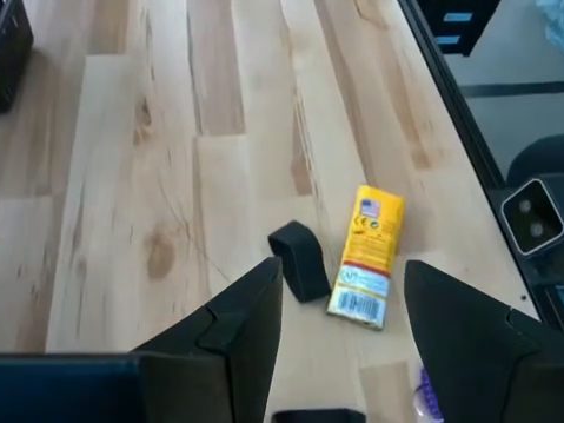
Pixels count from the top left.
- I'm about to grab the yellow box. How wide is it? (Unit: cm) Just the number.
= 3.2
- Between the small black clip located at (300, 259) and the yellow box located at (367, 255), how far is it? (Unit: cm) Just the number.
= 4.5
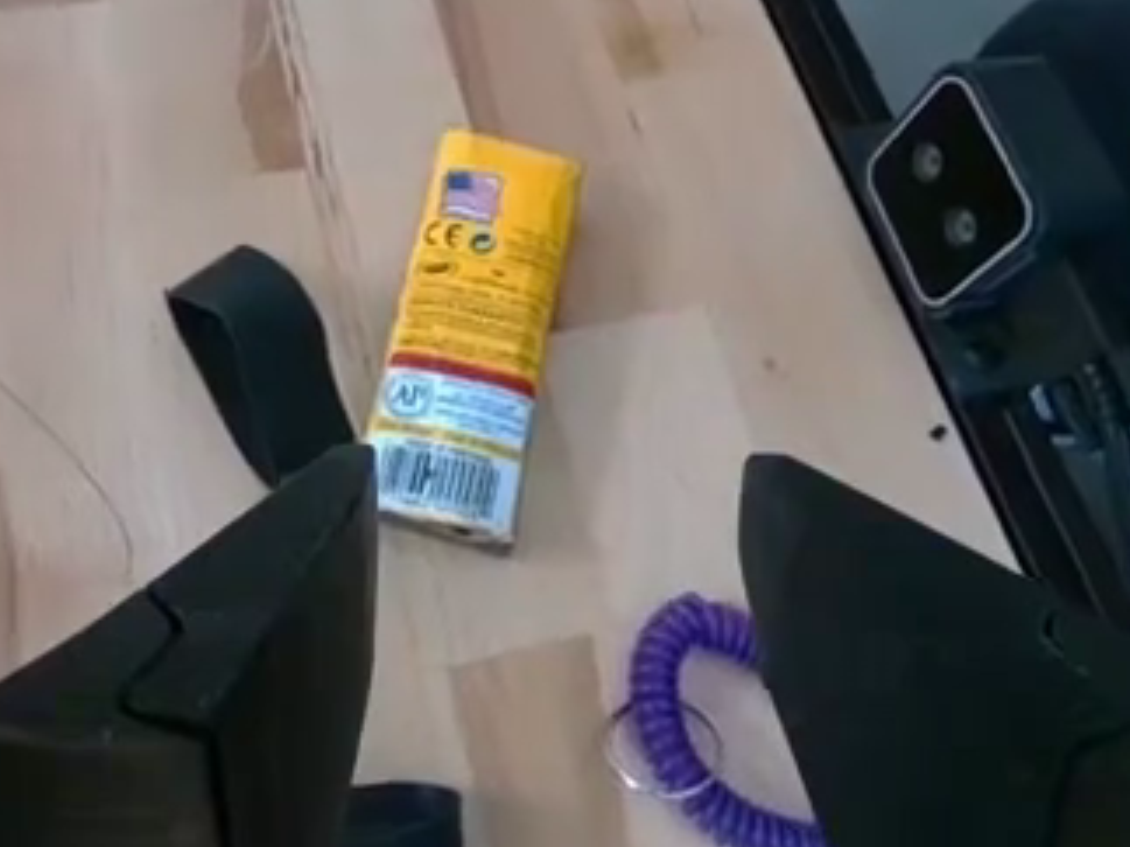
- Between the purple coil located at (711, 736) and the yellow box located at (474, 330), how far is it? (Unit: cm) Just the number.
= 9.8
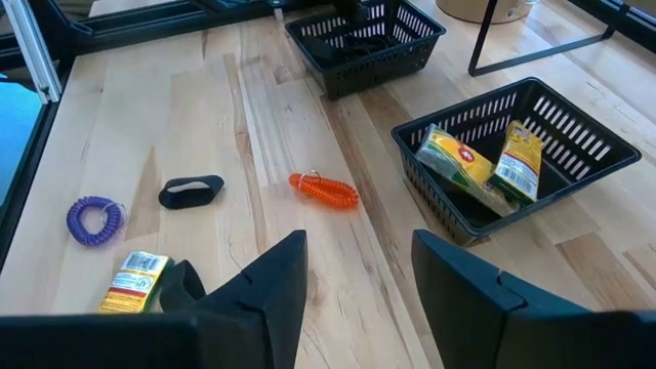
- Between the purple coil located at (94, 217) and the yellow box located at (134, 279), how far is it? (Unit: cm) Just the number.
= 10.0
